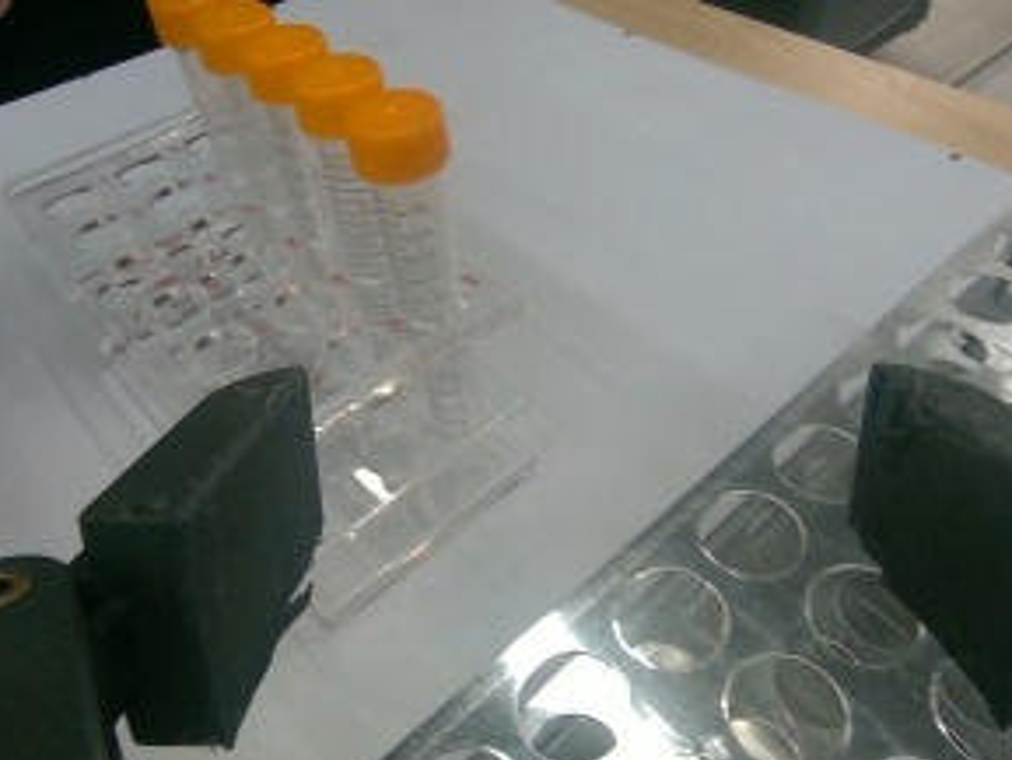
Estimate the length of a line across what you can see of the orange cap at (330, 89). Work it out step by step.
Physical span: about 2.0 cm
Edges: (301, 127), (358, 56)
Span in the image = sqrt((358 - 301)^2 + (127 - 56)^2) = 91 px
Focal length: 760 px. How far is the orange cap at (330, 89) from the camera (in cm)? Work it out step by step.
Distance from the camera = focal length * physical span / span in the image = 760 * 2.0 / 91 = 16.7 cm
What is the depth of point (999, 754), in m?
0.114
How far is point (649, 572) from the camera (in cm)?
13.7
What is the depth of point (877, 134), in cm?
36.4
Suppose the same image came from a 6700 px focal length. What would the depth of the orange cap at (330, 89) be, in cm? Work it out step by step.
Distance from the camera = focal length * physical span / span in the image = 6700 * 2.0 / 91 = 147.3 cm
